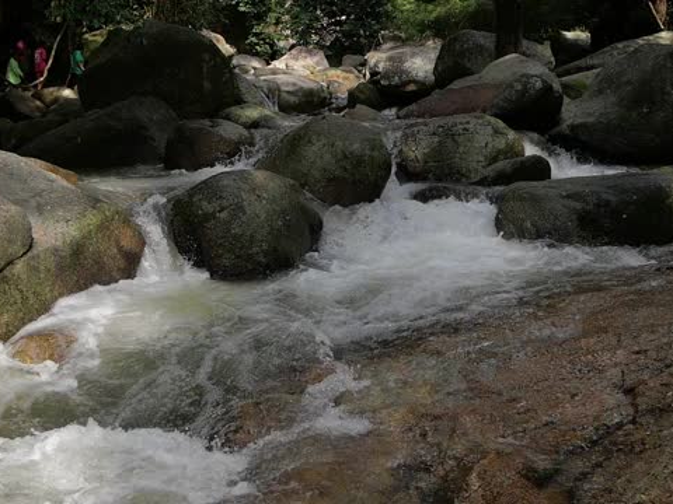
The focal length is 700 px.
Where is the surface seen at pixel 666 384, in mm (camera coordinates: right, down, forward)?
(1425, 573, 3088)

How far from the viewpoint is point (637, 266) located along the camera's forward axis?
6.42 metres

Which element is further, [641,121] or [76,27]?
[76,27]

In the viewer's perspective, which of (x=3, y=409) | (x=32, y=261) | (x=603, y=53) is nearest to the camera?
(x=3, y=409)

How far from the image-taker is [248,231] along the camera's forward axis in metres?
6.61

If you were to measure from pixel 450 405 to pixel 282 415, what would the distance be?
0.91 meters

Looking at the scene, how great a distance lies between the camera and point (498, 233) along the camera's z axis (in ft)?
25.2

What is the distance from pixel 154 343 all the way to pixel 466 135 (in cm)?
549

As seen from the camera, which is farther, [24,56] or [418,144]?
[24,56]

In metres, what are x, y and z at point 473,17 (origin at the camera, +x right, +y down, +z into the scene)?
(3.98, -6.85, 20.54)

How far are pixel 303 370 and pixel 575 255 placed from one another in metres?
3.50

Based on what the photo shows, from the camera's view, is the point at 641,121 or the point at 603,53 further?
the point at 603,53

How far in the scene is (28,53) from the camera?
21124 millimetres

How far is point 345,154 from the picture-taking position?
8.35 meters

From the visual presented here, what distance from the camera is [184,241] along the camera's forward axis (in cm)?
698

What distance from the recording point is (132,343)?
204 inches

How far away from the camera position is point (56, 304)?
224 inches

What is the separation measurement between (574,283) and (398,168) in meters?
3.85

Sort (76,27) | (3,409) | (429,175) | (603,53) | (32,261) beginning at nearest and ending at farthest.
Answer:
(3,409) → (32,261) → (429,175) → (603,53) → (76,27)

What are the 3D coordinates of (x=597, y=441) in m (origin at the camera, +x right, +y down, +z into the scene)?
(1.06, 0.77, 2.90)

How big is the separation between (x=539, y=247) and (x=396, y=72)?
35.2 feet

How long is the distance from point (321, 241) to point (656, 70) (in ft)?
18.1

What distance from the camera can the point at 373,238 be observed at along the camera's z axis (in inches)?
315
